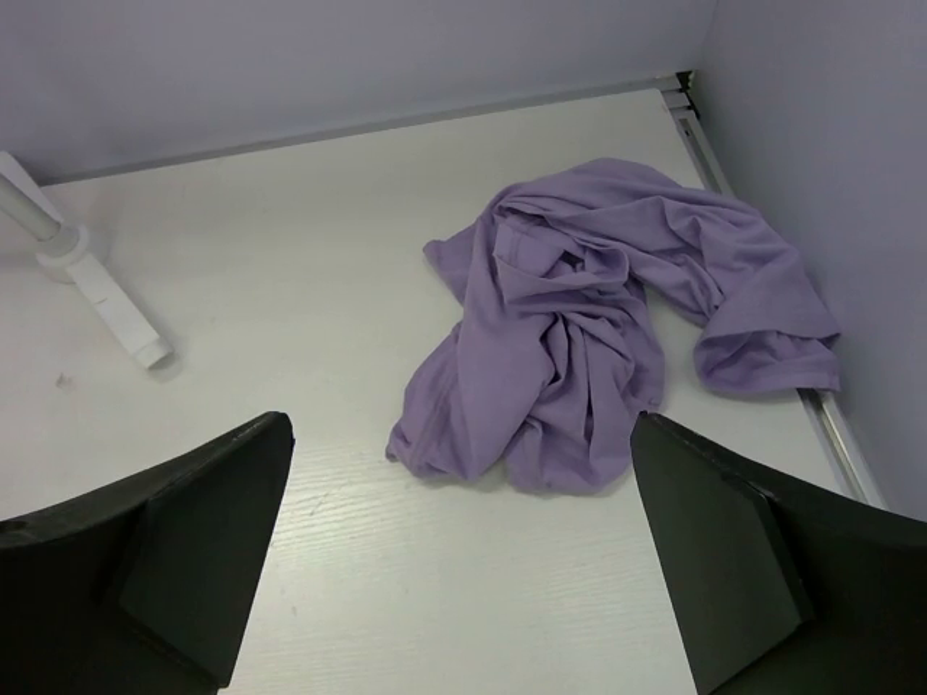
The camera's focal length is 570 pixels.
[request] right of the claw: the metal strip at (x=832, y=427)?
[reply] yes
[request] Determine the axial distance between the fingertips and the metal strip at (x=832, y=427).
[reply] Around 15.7 cm forward.
